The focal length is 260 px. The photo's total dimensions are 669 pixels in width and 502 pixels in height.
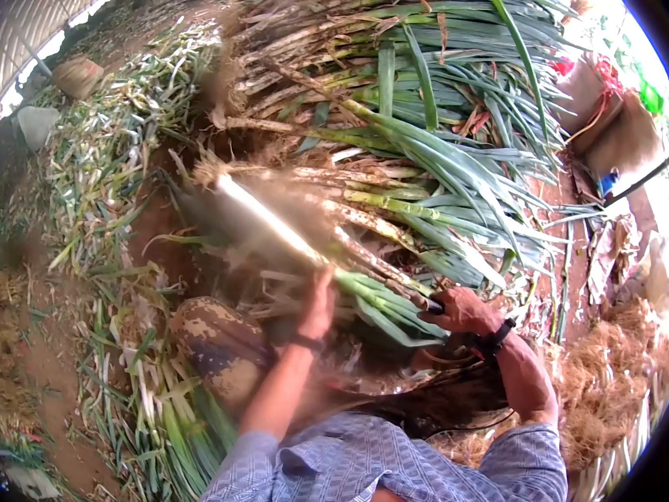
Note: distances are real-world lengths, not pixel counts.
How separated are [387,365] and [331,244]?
53.9 cm

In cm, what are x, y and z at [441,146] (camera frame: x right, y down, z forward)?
(21.6, -20.2, 44.5)

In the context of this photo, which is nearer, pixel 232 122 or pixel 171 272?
pixel 232 122

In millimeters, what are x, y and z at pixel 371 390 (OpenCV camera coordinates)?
(136, 474, 782)

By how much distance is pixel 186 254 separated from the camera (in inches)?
33.98

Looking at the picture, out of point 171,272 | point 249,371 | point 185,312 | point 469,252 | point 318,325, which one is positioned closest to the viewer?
point 185,312

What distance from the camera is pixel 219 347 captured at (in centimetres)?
38.1

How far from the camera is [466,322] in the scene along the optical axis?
14.97 inches

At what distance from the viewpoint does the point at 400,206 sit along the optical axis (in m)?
0.524

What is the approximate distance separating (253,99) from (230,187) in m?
0.286

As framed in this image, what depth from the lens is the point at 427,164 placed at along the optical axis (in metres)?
0.483

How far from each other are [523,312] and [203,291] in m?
1.262

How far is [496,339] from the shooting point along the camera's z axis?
342mm

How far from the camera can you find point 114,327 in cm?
68.0

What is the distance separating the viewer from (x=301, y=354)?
432mm

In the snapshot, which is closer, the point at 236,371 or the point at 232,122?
the point at 236,371

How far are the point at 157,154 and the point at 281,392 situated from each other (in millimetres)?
1212

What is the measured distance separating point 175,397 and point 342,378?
595 mm

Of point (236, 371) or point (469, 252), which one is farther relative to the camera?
point (469, 252)

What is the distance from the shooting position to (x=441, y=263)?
1.889 feet

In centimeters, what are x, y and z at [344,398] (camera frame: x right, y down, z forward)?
(2.7, 30.3, 46.8)

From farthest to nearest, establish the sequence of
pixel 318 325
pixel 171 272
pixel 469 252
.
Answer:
pixel 171 272
pixel 469 252
pixel 318 325

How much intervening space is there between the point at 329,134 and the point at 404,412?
0.604 meters
